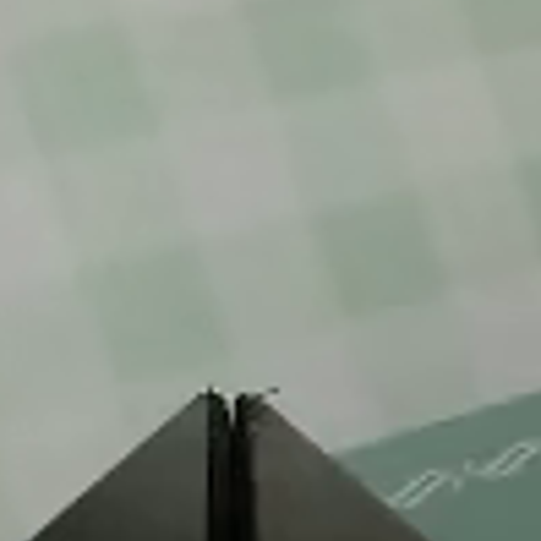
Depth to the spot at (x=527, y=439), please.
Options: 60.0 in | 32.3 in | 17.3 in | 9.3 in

17.3 in

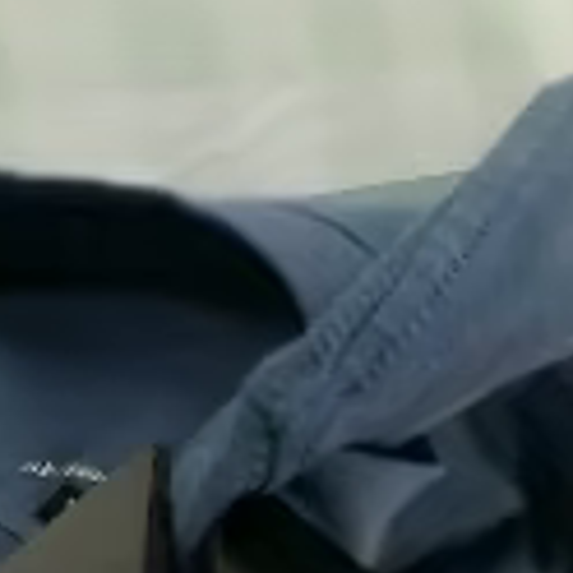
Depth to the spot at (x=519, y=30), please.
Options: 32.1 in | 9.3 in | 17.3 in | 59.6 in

17.3 in

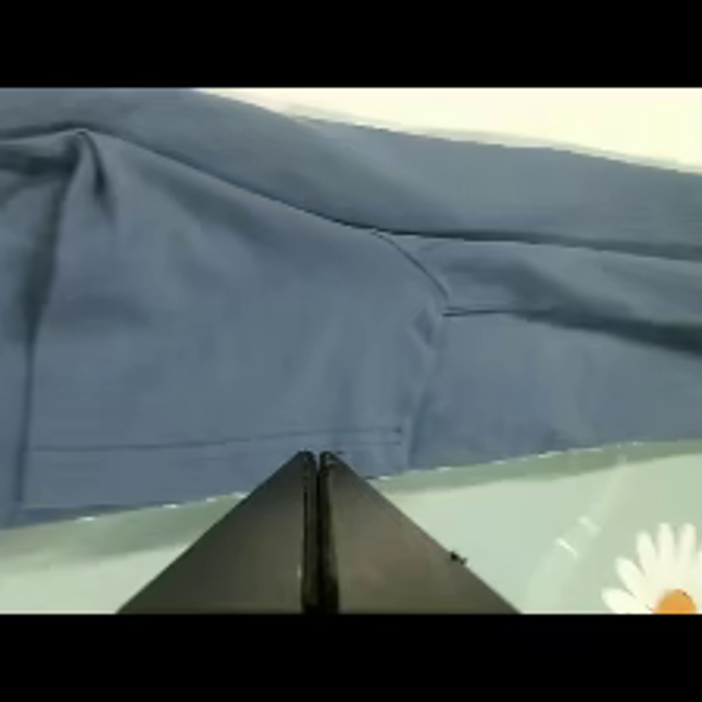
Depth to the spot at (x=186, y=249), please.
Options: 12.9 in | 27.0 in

12.9 in

